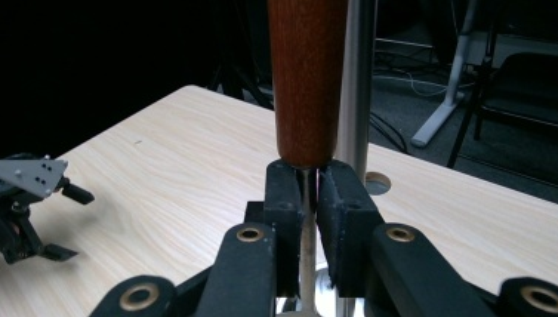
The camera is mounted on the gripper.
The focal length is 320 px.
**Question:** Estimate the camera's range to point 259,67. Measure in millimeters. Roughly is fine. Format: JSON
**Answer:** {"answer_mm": 1813}

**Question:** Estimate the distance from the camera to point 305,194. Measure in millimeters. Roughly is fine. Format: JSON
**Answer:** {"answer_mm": 101}

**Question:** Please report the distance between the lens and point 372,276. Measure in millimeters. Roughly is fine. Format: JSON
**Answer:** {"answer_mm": 73}

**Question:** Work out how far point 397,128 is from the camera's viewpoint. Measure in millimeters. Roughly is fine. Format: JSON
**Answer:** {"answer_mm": 1536}

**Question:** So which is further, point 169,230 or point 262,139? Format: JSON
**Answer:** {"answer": "point 262,139"}

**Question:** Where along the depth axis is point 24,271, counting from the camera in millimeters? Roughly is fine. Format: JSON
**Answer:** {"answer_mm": 435}

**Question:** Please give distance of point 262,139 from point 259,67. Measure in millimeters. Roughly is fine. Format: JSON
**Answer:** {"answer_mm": 1312}

